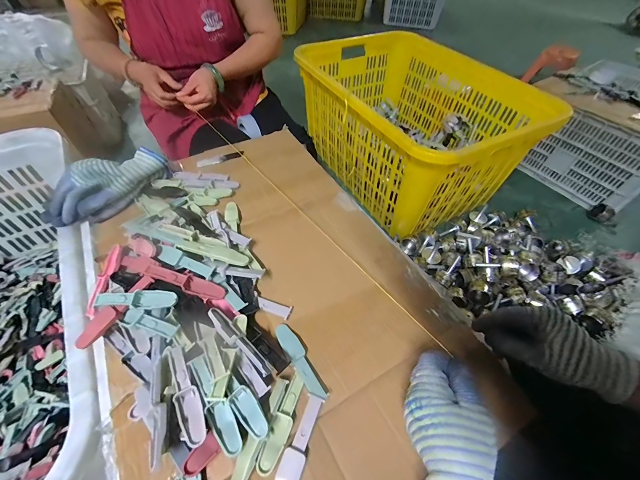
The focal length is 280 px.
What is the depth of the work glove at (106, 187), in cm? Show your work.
Opposite edges: (49, 199), (169, 174)
Actual span ≈ 21.5 cm
Apparent span = √((169 - 49)² + (199 - 174)²) = 123 px
Depth = focal length · actual span / apparent span = 280 · 21.5 / 123 = 48.9 cm
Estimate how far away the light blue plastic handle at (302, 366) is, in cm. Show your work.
Opposite edges: (279, 324), (325, 399)
Actual span ≈ 10.8 cm
Apparent span = √((325 - 279)² + (399 - 324)²) = 88 px
Depth = focal length · actual span / apparent span = 280 · 10.8 / 88 = 34.4 cm
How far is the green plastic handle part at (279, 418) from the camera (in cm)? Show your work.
Opposite edges: (297, 374), (264, 476)
Actual span ≈ 11.8 cm
Apparent span = √((297 - 264)² + (476 - 374)²) = 107 px
Depth = focal length · actual span / apparent span = 280 · 11.8 / 107 = 30.9 cm
